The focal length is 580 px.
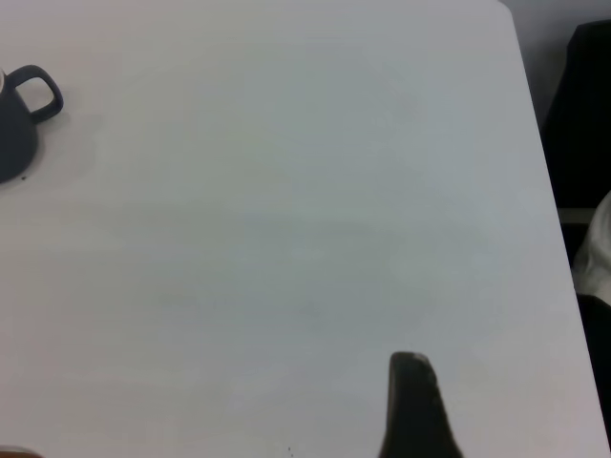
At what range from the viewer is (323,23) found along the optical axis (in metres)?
0.678

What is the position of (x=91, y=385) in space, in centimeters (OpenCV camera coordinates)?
(-16.2, 11.8, 45.3)

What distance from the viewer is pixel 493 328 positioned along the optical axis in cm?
49.5

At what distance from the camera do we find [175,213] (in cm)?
53.6

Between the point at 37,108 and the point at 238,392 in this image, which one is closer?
the point at 238,392

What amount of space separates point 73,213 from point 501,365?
15.57 inches

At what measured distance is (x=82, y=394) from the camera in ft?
1.474

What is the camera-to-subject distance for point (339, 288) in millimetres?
506

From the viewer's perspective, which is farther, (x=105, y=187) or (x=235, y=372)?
(x=105, y=187)

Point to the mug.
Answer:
(19, 114)

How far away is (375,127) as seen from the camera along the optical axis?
602 millimetres

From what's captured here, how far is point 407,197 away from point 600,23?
0.510 metres

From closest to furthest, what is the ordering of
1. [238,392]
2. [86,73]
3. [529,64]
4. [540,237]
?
[238,392], [540,237], [86,73], [529,64]

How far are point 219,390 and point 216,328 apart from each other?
51mm

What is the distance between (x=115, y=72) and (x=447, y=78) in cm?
35.7

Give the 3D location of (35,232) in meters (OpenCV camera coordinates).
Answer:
(-0.234, -0.001, 0.519)

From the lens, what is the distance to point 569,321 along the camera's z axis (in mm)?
503

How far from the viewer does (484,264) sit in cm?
52.6
